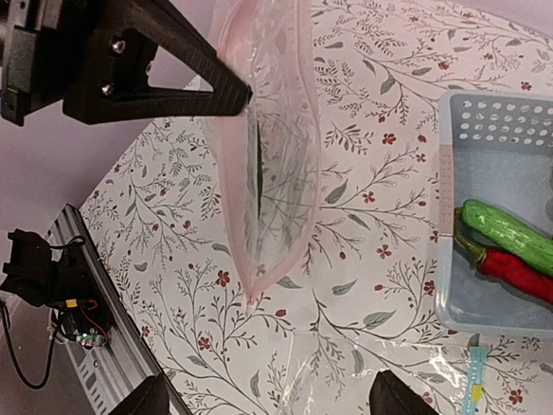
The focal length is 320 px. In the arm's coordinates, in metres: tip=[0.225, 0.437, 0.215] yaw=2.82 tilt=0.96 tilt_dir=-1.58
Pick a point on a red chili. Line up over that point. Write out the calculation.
Red chili: pixel (528, 275)
Going straight down, the gripper lands at: (361, 373)
Offset right in the image ≈ 0.164 m
Offset up in the image ≈ 0.057 m
Image right, in the arm's axes = (cos(yaw), sin(yaw)) = (cos(2.82), sin(2.82)) = (-0.949, 0.316)
Image up, in the arm's axes = (-sin(yaw), cos(yaw)) = (-0.316, -0.949)
Move = offset right × image right + offset up × image up = 0.164 × (-0.949, 0.316) + 0.057 × (-0.316, -0.949) = (-0.174, -0.002) m
New position = tip + move = (0.225, 0.437) + (-0.174, -0.002) = (0.051, 0.435) m
Distance to move = √((-0.174)² + (-0.002)²) = 0.174 m
Lined up to begin with (within 0.02 m)? 0.174 ≥ 0.02, so no
